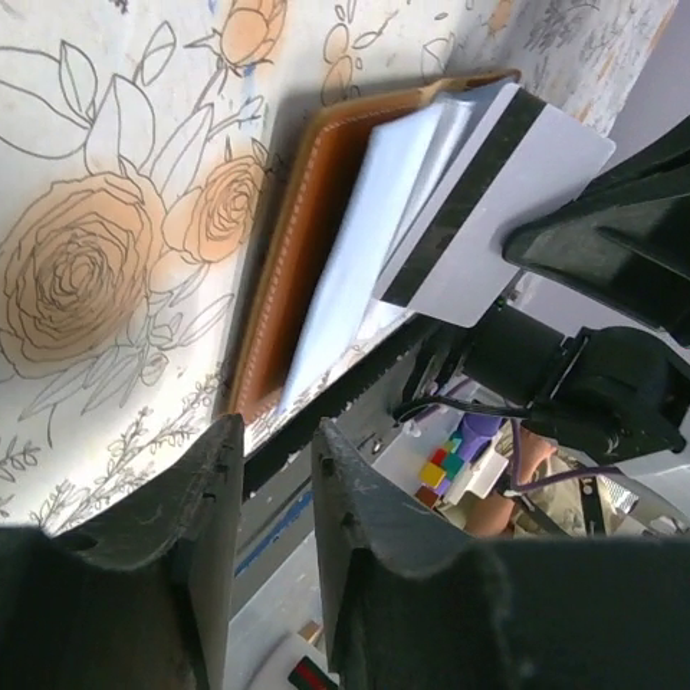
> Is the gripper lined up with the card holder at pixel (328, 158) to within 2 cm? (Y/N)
N.
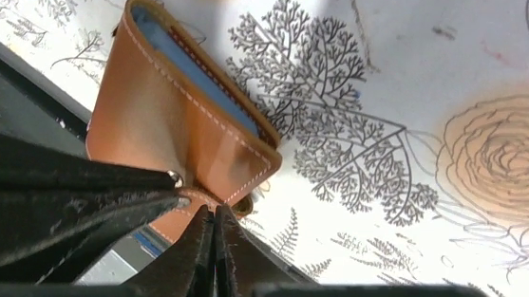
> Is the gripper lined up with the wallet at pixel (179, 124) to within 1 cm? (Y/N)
N.
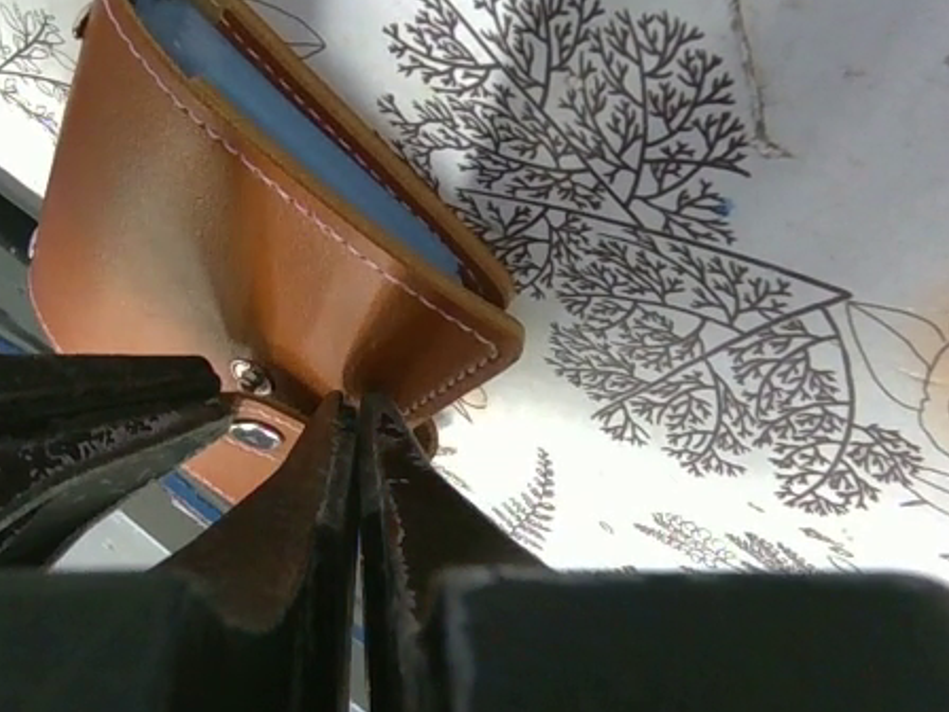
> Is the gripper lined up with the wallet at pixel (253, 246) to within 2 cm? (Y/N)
N.
